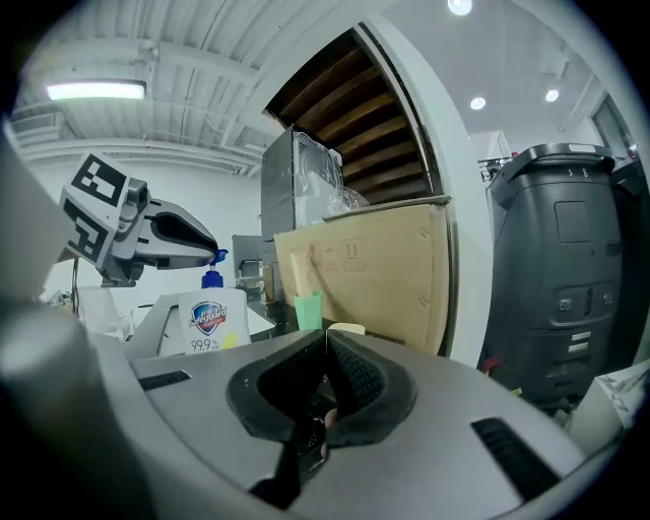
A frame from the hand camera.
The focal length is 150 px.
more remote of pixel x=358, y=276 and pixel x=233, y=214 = pixel x=233, y=214
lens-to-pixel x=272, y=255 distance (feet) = 4
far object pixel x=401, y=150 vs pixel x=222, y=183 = pixel x=222, y=183
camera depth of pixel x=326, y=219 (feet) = 1
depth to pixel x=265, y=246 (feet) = 4
